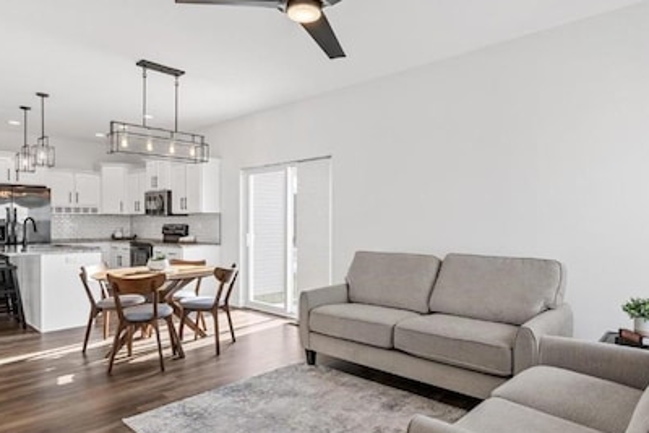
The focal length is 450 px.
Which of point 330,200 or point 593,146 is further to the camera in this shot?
point 330,200

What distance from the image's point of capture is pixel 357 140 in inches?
191

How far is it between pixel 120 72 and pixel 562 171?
4.07 m

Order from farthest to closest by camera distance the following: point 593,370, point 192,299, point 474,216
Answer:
point 192,299, point 474,216, point 593,370

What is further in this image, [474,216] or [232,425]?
[474,216]

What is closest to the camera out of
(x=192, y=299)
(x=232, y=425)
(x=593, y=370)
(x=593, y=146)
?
(x=593, y=370)

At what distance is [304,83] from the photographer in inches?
191

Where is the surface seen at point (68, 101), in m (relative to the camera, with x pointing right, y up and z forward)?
(-3.08, 1.38, 5.51)

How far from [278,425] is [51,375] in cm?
209

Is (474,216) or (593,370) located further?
(474,216)

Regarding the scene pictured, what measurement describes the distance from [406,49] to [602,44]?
147 centimetres

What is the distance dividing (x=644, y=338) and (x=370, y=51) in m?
2.94

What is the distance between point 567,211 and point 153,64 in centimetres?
377

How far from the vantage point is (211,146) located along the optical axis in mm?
6942

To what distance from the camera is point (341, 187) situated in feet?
16.4

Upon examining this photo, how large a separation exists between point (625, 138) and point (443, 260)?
161 centimetres

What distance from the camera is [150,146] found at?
4.20 m

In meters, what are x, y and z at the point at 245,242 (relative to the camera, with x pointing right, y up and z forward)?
(-1.11, -0.37, 6.36)

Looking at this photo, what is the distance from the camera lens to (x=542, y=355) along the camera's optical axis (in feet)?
7.87

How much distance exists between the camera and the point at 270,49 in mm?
3896

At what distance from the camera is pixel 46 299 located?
16.1ft

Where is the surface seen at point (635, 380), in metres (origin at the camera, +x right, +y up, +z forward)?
(1.43, -0.76, 2.04)

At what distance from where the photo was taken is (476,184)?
3.93 meters
